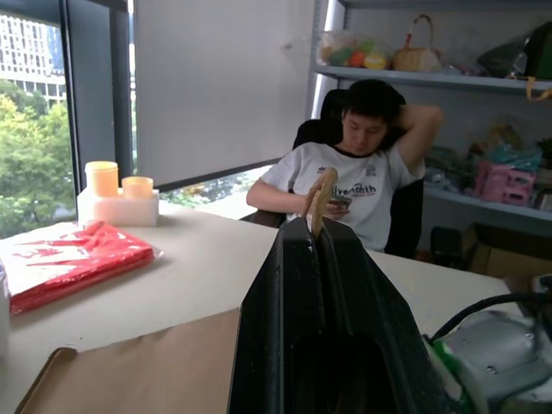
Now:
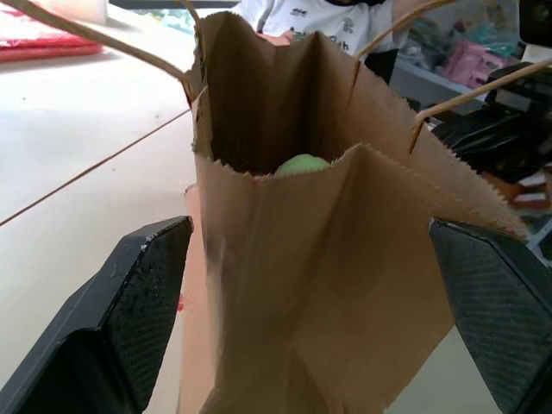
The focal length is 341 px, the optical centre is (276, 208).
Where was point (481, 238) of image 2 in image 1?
on the gripper
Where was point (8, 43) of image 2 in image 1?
[73, 278]
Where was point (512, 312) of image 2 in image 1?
on the gripper
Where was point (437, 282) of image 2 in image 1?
out of view
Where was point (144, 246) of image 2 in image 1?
on the gripper
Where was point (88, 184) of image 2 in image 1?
out of view
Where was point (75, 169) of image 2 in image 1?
out of view
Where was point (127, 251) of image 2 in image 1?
on the gripper
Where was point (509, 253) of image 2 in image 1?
on the gripper
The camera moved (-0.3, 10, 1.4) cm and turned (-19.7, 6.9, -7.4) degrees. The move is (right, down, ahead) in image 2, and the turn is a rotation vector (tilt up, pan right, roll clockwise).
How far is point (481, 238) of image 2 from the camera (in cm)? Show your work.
Match in image 1: it moves with the camera, so can't triangulate
Estimated depth ≈ 7.5 cm
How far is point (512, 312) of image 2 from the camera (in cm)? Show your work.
Match in image 1: it moves with the camera, so can't triangulate
Estimated depth ≈ 6.4 cm
